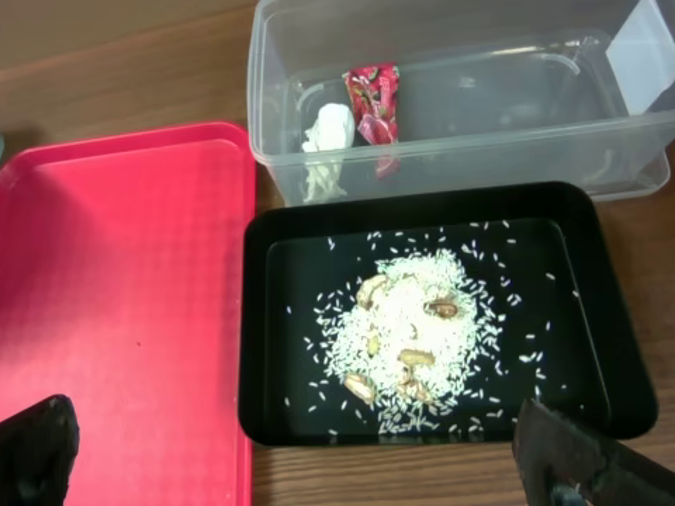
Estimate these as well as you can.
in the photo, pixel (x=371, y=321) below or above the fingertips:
Above
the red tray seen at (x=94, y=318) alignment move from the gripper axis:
Left: 18 cm, down: 16 cm
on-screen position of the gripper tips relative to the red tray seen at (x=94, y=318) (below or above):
Below
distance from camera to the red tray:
41 cm
